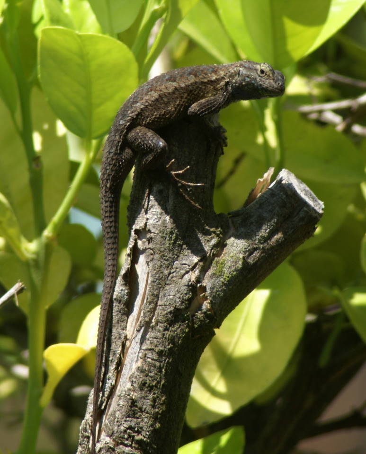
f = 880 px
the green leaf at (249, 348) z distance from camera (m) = 0.30
